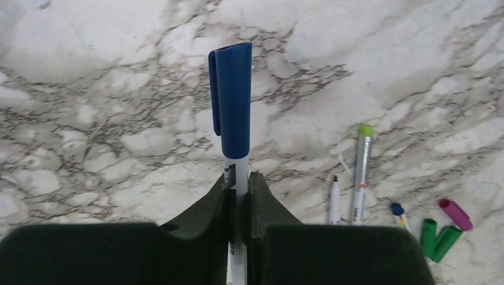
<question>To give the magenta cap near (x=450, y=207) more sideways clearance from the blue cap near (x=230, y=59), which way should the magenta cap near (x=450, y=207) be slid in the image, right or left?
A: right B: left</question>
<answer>A</answer>
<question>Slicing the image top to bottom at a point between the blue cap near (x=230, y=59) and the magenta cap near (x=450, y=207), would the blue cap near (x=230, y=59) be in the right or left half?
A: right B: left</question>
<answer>B</answer>
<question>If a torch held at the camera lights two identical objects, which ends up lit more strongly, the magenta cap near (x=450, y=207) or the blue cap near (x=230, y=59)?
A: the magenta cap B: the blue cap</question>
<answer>B</answer>
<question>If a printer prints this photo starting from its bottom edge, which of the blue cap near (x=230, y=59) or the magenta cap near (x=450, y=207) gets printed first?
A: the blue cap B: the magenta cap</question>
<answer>B</answer>
